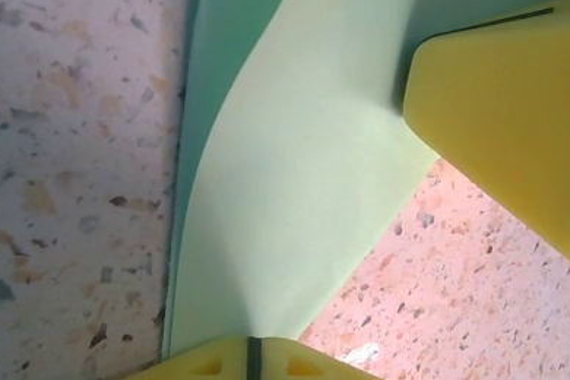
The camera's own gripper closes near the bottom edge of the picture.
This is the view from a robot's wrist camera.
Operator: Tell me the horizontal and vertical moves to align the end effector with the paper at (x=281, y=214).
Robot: 0.4 centimeters right and 2.4 centimeters up.
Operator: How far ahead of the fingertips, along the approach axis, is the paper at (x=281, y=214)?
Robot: Roughly 0.9 centimeters ahead of the tips.
